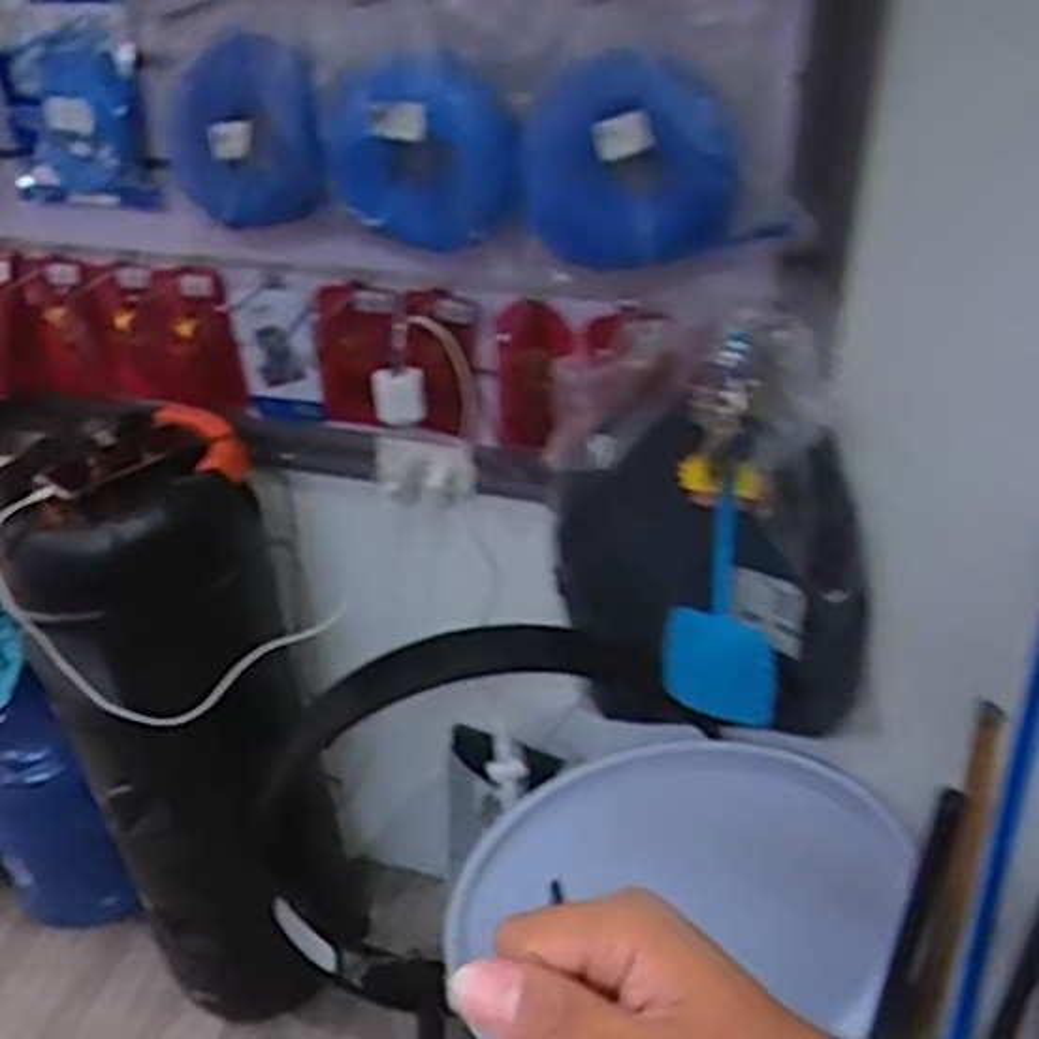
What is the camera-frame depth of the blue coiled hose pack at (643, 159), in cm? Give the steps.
Opposite edges: (522, 159), (740, 161)
Real size parallel to the image plane ≈ 18.1 cm
Size in pixels = sqrt((740 - 522)^2 + (161 - 159)^2) = 218 px
Focal length ≈ 1050 px
Distance = focal length * real size / size in pixels = 1050 * 18.1 / 218 = 87.2 cm
